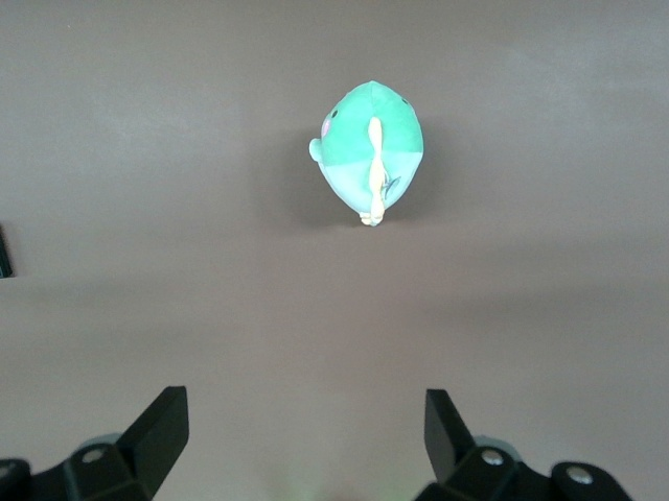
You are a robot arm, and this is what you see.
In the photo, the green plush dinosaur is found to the right of the gripper.
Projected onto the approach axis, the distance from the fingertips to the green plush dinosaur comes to 0.224m.
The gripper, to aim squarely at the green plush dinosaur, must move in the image up.
